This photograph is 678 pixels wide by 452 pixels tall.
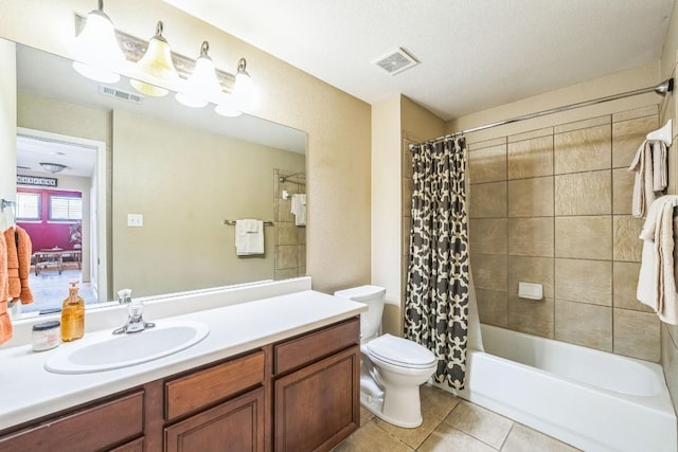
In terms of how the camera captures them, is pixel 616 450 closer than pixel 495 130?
Yes

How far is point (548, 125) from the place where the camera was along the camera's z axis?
2266 millimetres

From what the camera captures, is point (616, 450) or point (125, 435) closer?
point (125, 435)

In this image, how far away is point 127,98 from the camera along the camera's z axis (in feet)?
4.34

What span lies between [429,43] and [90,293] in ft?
7.21

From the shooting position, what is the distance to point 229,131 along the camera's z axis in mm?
1670

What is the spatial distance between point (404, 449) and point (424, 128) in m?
2.42

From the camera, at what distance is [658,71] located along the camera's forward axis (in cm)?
182

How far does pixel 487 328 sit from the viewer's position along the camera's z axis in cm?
245

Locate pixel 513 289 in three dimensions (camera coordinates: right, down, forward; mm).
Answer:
(1510, 551, 2412)

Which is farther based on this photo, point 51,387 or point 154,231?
point 154,231

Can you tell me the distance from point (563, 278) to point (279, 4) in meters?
2.67

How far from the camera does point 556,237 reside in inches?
86.8

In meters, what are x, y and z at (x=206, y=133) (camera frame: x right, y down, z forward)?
(-0.76, -0.52, 1.58)

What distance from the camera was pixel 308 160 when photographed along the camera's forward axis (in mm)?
2004

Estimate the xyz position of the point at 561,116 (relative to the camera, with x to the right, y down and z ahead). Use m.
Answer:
(1.76, -0.86, 2.20)

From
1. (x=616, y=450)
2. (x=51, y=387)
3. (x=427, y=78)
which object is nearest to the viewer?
(x=51, y=387)

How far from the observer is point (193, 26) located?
1467mm

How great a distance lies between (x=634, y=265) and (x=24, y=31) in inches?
137

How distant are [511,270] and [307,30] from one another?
240 centimetres

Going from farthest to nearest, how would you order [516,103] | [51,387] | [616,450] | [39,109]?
[516,103] > [616,450] > [39,109] > [51,387]

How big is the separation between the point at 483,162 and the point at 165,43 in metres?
2.56

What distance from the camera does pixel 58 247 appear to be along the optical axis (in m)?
1.19
